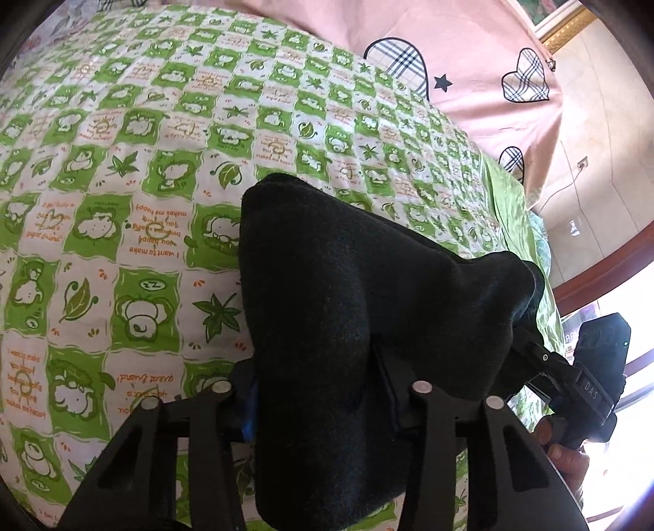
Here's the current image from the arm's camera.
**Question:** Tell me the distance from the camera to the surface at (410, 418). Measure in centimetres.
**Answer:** 6.5 cm

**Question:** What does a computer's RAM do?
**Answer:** RAM temporarily holds the data and programs the computer is using so it can reach them quickly.

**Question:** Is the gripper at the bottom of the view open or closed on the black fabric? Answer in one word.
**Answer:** Closed

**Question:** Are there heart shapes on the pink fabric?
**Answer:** Yes, the pink fabric has checked heart shapes on it.

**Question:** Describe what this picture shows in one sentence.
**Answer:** Gripper jaws hold a piece of dark fabric above a bed covered with a green and white patterned sheet, with pink fabric and a tiled floor in the background.

